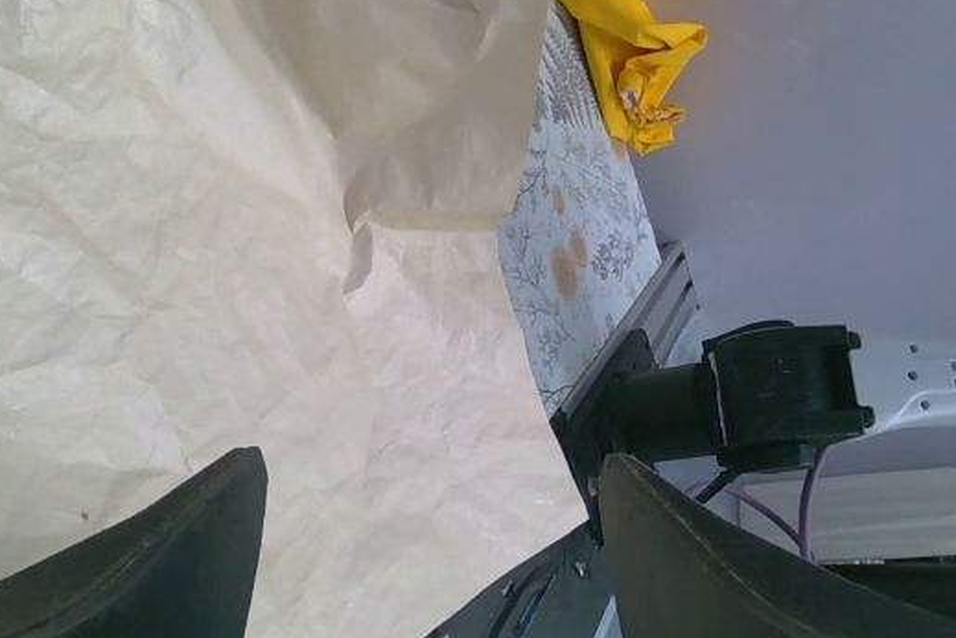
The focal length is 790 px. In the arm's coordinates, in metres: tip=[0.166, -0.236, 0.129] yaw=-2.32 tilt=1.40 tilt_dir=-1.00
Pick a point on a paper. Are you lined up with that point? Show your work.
Paper: pixel (120, 284)
Where the gripper would land if lowered vertically: (76, 531)
Error right in the image ~ -0.001 m
Error up in the image ~ 0.073 m
Image right, in the arm's axes = (cos(yaw), sin(yaw)) = (cos(-2.32), sin(-2.32)) = (-0.681, -0.732)
Image up, in the arm's axes = (-sin(yaw), cos(yaw)) = (0.732, -0.681)
Move = error right * image right + error up * image up = -0.001 * (-0.681, -0.732) + 0.073 * (0.732, -0.681) = (0.054, -0.049) m
Target = tip + move = (0.166, -0.236) + (0.054, -0.049) = (0.220, -0.285) m
Distance to move = sqrt(0.054**2 + (-0.049)**2) = 0.073 m
Lined up (within 0.02 m)? 0.073 >= 0.02, so no
